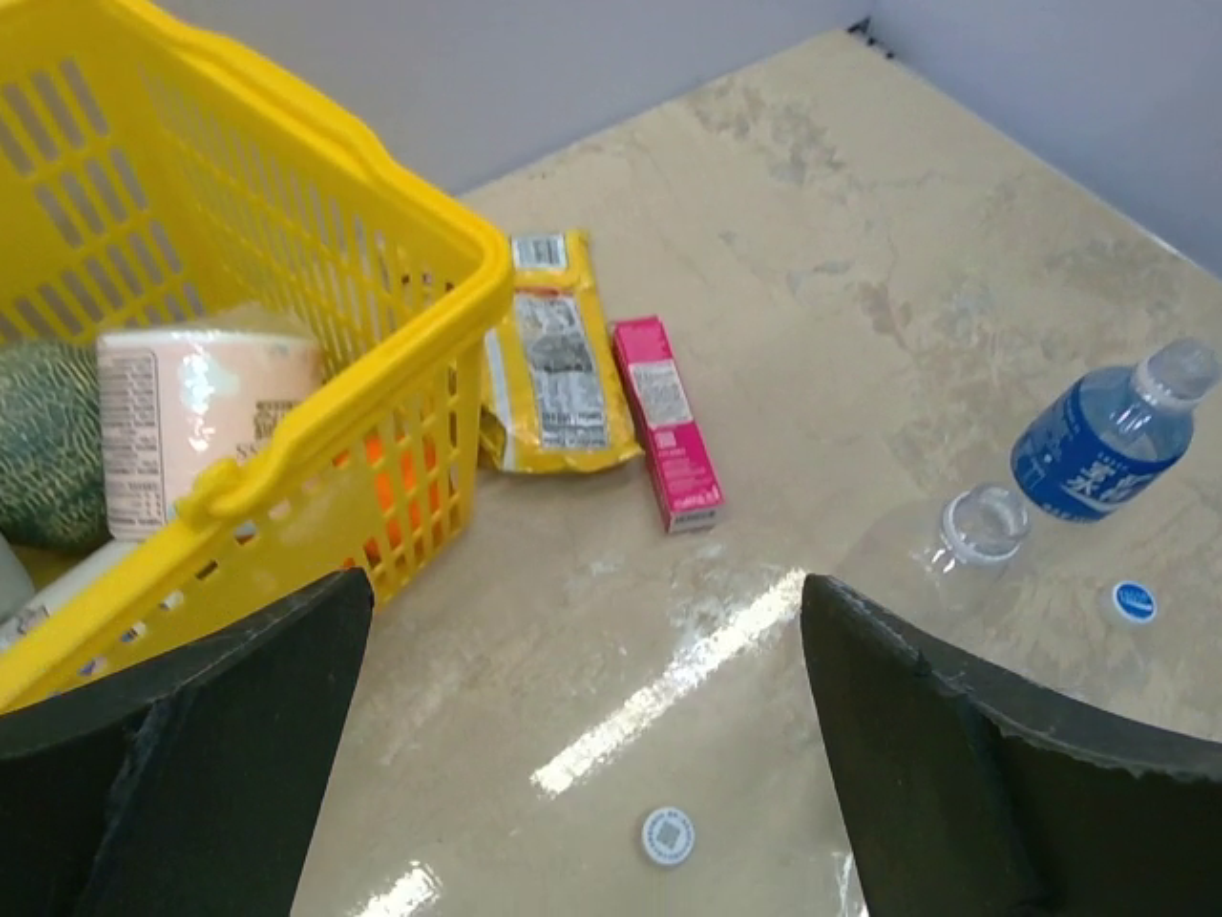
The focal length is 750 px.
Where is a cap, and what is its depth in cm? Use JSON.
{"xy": [669, 831], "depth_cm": 40.8}
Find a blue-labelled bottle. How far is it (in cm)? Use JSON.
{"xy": [1117, 428], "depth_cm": 37.2}
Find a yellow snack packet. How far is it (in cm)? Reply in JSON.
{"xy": [558, 415], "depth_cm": 50.9}
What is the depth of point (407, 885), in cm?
39.5
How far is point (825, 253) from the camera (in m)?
0.655
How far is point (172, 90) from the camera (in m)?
0.388
